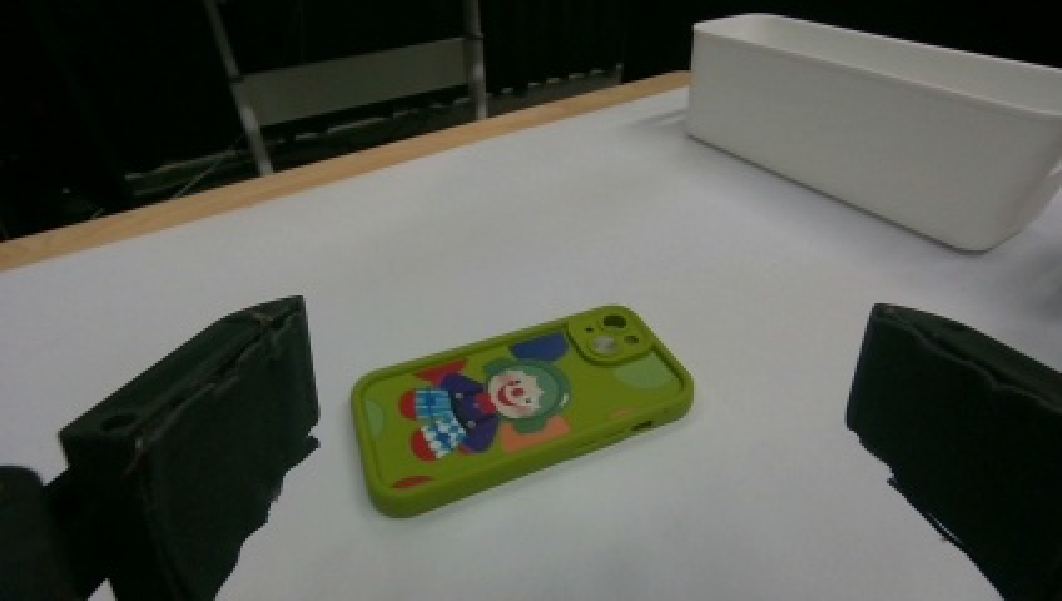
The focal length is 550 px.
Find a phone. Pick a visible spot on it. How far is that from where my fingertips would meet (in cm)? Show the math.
Where the fingertips would meet: pixel (577, 337), depth ≈ 11.4 cm
Phone: pixel (497, 406), depth ≈ 24.3 cm
Ahead = object depth − fingertip depth = 24.3 − 11.4 = 12.9 cm
Right of the fingertips ≈ -2.5 cm
Down from the fingertips ≈ 4.0 cm
Distance = √(ahead² + right² + down²) = √(12.9² + (-2.5)² + 4.0²) = 13.7 cm
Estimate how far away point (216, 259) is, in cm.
36.1
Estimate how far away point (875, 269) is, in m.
0.342
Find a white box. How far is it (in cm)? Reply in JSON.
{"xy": [907, 126], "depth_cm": 34.5}
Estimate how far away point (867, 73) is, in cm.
35.2
